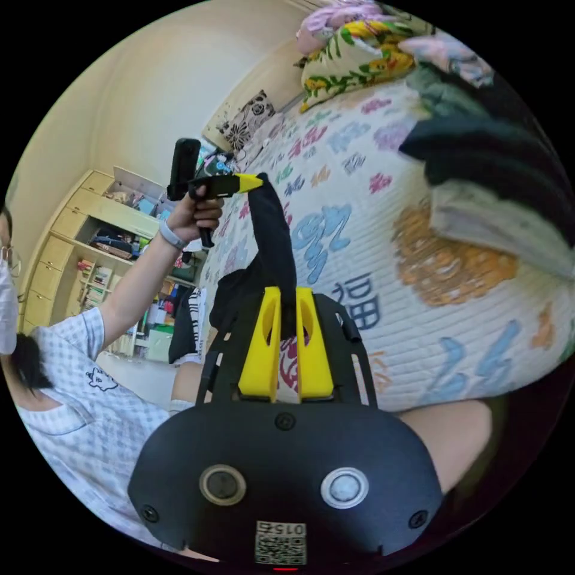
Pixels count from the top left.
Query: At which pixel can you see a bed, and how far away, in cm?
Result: (383, 239), 21 cm
